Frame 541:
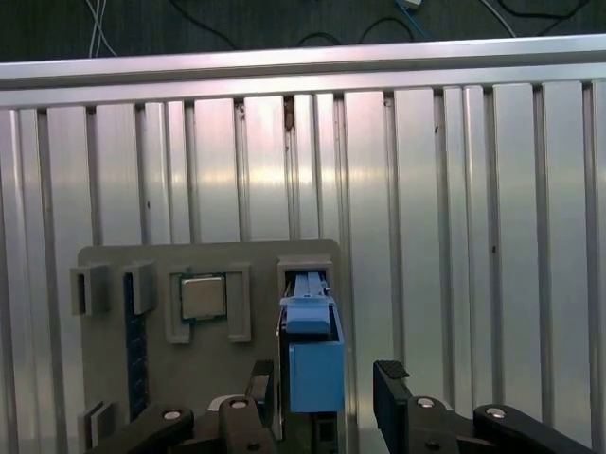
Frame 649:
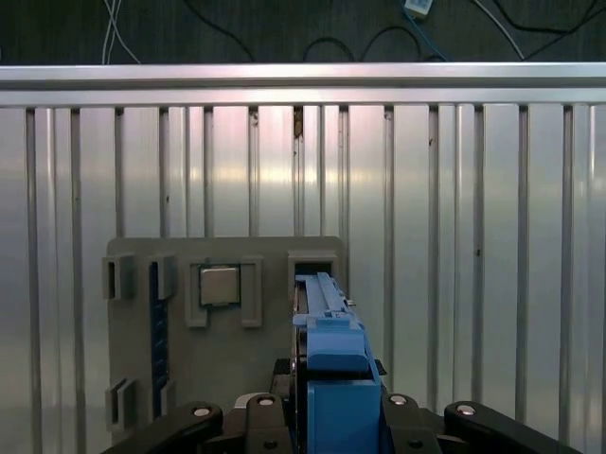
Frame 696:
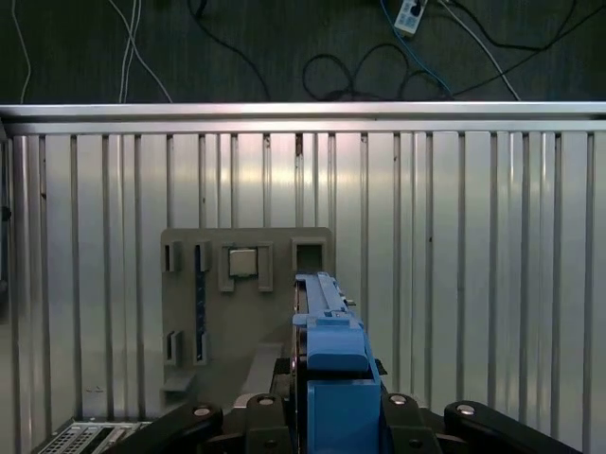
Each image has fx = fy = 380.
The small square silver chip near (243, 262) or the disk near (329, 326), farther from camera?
small square silver chip
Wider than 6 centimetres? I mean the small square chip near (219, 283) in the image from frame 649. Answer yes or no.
no
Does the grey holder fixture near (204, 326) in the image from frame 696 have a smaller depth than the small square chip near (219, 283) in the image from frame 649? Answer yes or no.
no
